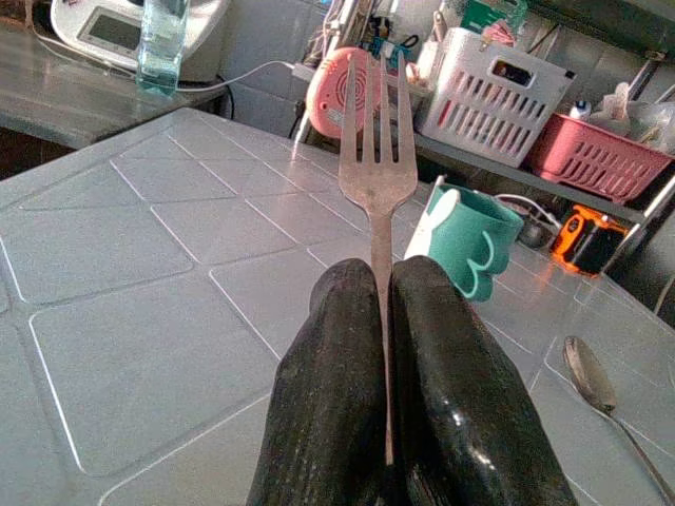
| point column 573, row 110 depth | 80.3 centimeters |
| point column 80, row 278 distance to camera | 25.2 centimeters |
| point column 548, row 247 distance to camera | 71.8 centimeters |
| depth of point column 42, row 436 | 16.1 centimeters |
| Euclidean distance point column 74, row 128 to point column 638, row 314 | 75.6 centimeters |
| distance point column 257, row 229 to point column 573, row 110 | 70.1 centimeters |
